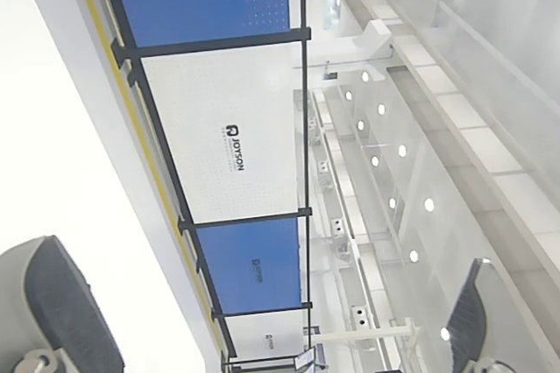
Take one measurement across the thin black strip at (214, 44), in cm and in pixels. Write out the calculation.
True size ≈ 106.1 cm
Opposite edges: (123, 55), (310, 33)
Size in the image = √((310 − 123)² + (55 − 33)²) = 188 px
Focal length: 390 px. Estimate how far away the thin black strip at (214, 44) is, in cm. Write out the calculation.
Distance = focal length × true size ÷ size in the image = 390 × 106.1 ÷ 188 = 220.1 cm
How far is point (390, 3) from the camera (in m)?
7.127
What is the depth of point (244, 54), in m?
2.215
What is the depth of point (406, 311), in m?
6.482
